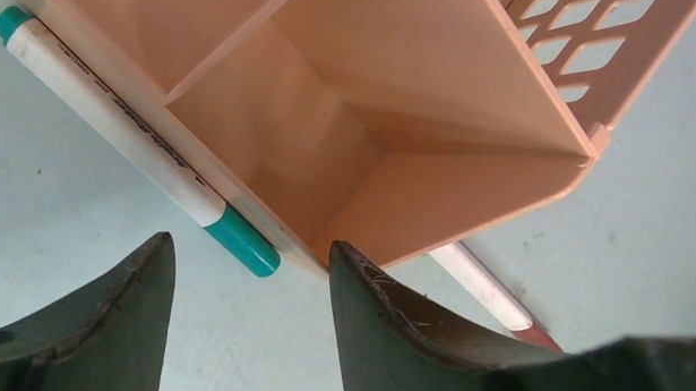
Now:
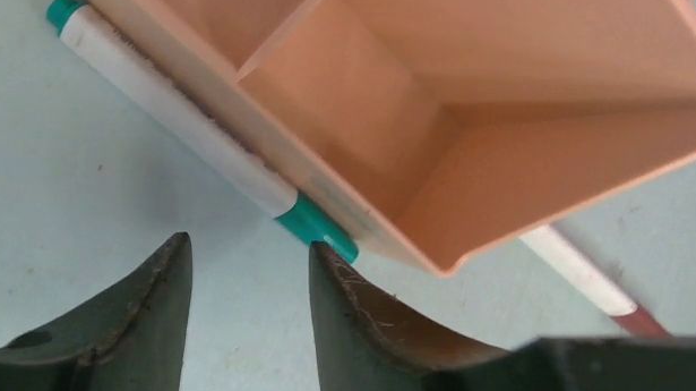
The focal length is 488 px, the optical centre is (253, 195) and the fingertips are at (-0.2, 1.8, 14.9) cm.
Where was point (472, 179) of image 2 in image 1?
[385, 201]
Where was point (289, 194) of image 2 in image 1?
[217, 206]
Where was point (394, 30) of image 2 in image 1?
[323, 60]
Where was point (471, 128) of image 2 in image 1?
[391, 154]
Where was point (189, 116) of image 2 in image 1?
[126, 128]
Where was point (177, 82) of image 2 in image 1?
[116, 96]
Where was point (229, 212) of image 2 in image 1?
[161, 219]
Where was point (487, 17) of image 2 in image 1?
[397, 61]
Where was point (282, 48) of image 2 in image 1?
[212, 73]
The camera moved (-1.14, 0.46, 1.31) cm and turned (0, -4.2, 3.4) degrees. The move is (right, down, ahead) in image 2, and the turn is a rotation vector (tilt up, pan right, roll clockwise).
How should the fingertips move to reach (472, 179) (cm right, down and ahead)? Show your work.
Match in image 1: (385, 201)
Lens distortion: small
Without the rotation = (385, 201) rotated by (0, 4.2, -3.4) degrees = (424, 192)
Parallax in x = 424 - 472 = -48 px
Pixels from centre = 424 - 253 = 171 px
Depth = (focal length * move right - pixels from centre * move ahead) / parallax = (488 * (-1.14) - 171 * 1.31) / (-48) = (-556.32 - 224.01) / (-48) = -780.33 / (-48) = 16.3 cm
Right of the camera = (x - centre x) * depth / focal length = (472 - 253) * 16.3 / 488 = 7.3 cm
Down from the camera = (y - centre y) * depth / focal length = (179 - 195) * 16.3 / 488 = -0.5 cm
From the fingertips = (right, down, depth) - fingertips = (7.3, -0.5, 16.3) - (-0.2, 1.8, 14.9) = (7.5, -2.3, 1.4) cm
Would closing now pinch that exact spot? no
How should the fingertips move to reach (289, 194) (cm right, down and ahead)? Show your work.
Match in image 1: (217, 206)
Lens distortion: small
Without the rotation = (217, 206) rotated by (0, 4.2, -3.4) degrees = (254, 207)
Parallax in x = 254 - 289 = -35 px
Pixels from centre = 254 - 253 = 1 px
Depth = (focal length * move right - pixels from centre * move ahead) / parallax = (488 * (-1.14) - 1 * 1.31) / (-35) = (-556.32 - 1.31) / (-35) = -557.63 / (-35) = 15.9 cm
Right of the camera = (x - centre x) * depth / focal length = (289 - 253) * 15.9 / 488 = 1.2 cm
Down from the camera = (y - centre y) * depth / focal length = (194 - 195) * 15.9 / 488 = 0.0 cm
From the fingertips = (right, down, depth) - fingertips = (1.2, 0.0, 15.9) - (-0.2, 1.8, 14.9) = (1.4, -1.8, 1.0) cm
Would closing now pinch that exact spot? no
